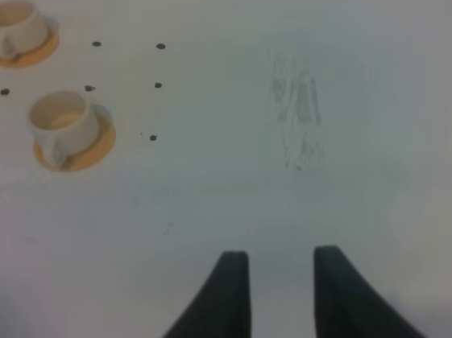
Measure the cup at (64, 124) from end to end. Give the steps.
True span ≈ 6.2 cm
Endpoints: (49, 94), (78, 152)
Apparent span = sqrt((78 - 49)^2 + (152 - 94)^2) = 65 px
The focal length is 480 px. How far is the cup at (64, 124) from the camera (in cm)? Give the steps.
Depth = focal length * true span / apparent span = 480 * 6.2 / 65 = 45.8 cm
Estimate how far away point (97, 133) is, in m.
0.454
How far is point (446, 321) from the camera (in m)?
0.347
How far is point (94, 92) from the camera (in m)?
0.506
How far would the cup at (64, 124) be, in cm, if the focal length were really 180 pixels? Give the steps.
Depth = focal length * true span / apparent span = 180 * 6.2 / 65 = 17.2 cm
